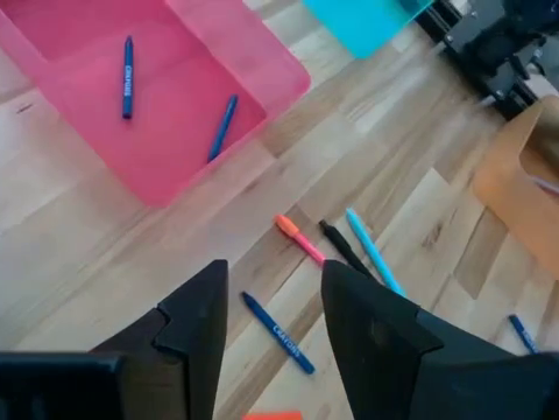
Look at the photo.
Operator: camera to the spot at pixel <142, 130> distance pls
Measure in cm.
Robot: approximately 33.0cm
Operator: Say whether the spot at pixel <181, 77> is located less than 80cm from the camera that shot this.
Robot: yes
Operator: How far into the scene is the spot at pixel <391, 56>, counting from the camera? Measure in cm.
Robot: approximately 52.5cm
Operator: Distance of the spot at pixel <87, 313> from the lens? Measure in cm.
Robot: approximately 26.3cm
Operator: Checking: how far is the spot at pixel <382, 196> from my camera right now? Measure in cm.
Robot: approximately 43.0cm
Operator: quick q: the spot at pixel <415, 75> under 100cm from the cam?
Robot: yes
